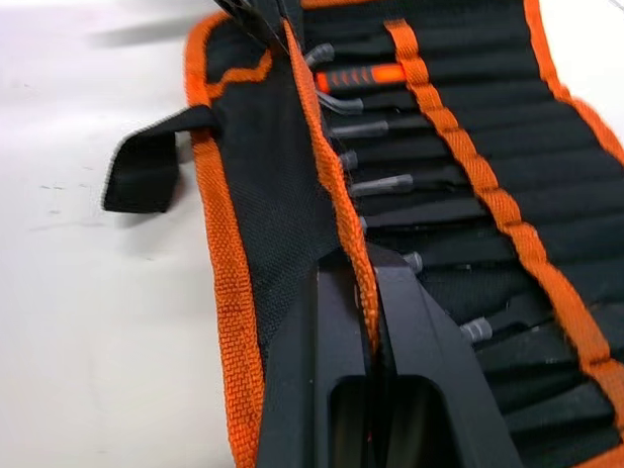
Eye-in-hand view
**Question:** From the camera, how far is the black strap at <145, 173> (millimetres)? A rough figure will do.
**Answer:** 142 millimeters

**Question:** From the camera, how far is pixel <268, 177> (millimetres)? A rough figure will do.
**Answer:** 150 millimeters

**Question:** From the camera, how far is pixel <318, 288> (millimetres)? A rough figure will do.
**Answer:** 70 millimeters

**Question:** From the camera, how far is pixel <74, 316> (millimetres)? A rough figure will do.
**Answer:** 123 millimeters

**Question:** From the camera, how far is pixel <541, 457> (millimetres)? A rough figure will do.
**Answer:** 103 millimeters

**Question:** From the camera, how far is pixel <79, 63> (millimetres)? A rough figure will do.
**Answer:** 186 millimeters

